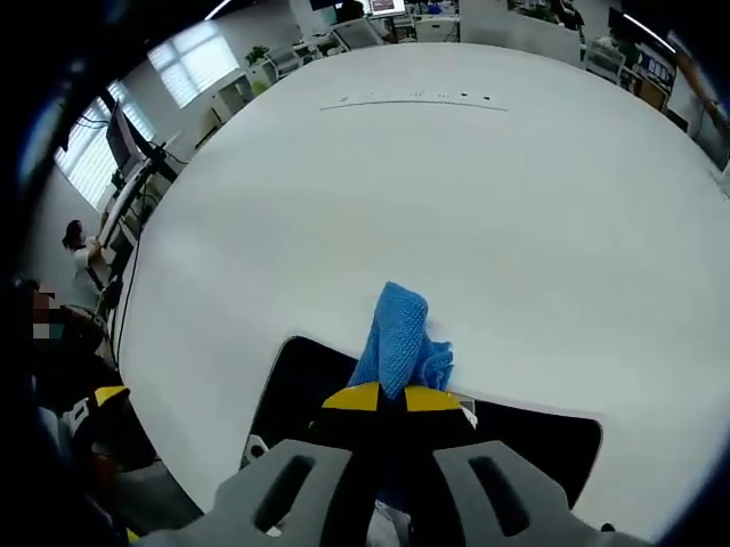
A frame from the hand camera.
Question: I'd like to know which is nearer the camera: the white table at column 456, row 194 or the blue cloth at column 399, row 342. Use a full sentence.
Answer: In the depth comparison of the white table at column 456, row 194 and the blue cloth at column 399, row 342, the closer one is the blue cloth.

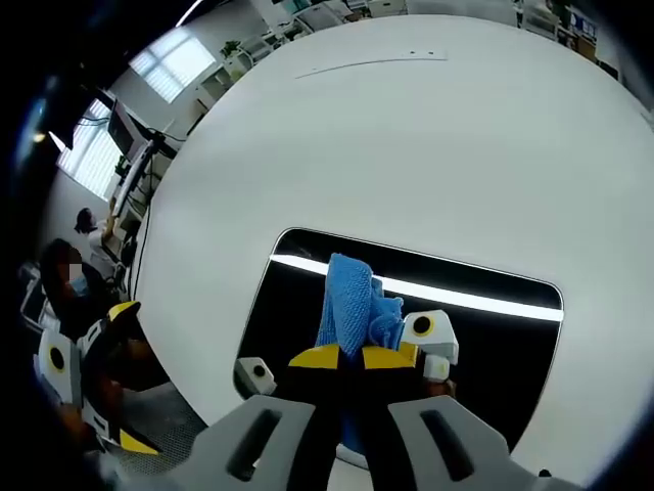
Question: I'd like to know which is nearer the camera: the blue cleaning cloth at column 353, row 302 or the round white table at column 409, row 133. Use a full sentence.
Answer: In the depth comparison of the blue cleaning cloth at column 353, row 302 and the round white table at column 409, row 133, the closer one is the blue cleaning cloth.

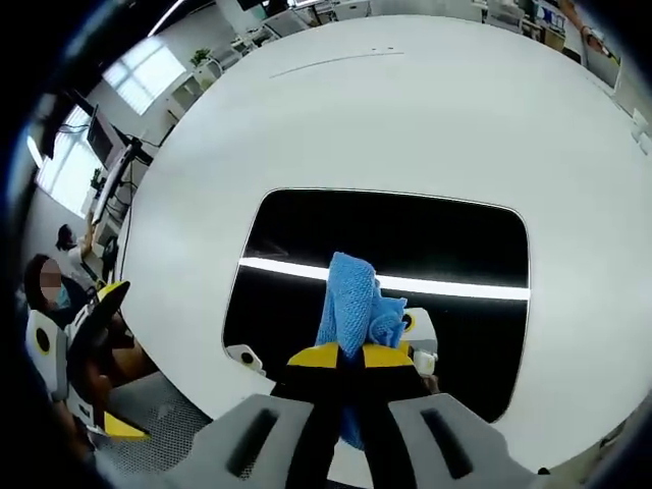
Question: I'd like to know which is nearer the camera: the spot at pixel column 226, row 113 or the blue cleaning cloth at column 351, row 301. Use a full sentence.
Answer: In the depth comparison of the spot at pixel column 226, row 113 and the blue cleaning cloth at column 351, row 301, the closer one is the blue cleaning cloth at column 351, row 301.

